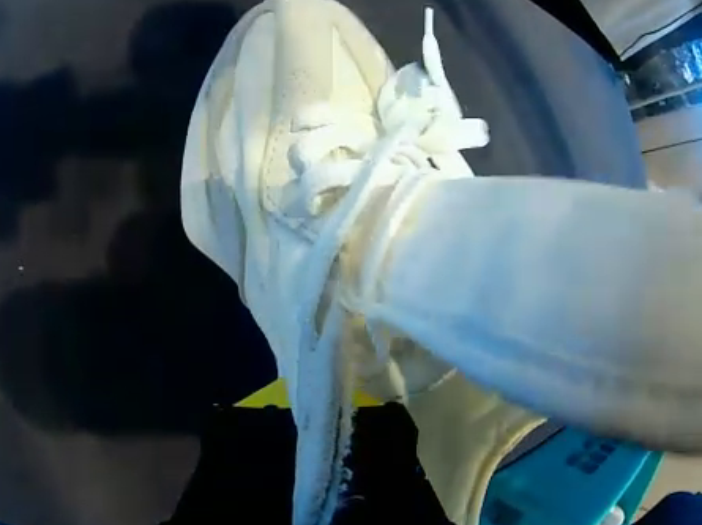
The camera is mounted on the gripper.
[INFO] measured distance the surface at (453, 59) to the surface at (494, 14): 15 cm
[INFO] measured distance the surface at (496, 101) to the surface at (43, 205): 40 cm
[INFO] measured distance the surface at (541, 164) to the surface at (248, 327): 33 cm
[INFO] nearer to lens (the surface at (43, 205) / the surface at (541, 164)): The surface at (43, 205)
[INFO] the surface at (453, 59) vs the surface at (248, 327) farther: The surface at (453, 59)
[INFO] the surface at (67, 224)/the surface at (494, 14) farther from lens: The surface at (494, 14)
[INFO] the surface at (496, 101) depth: 29 cm
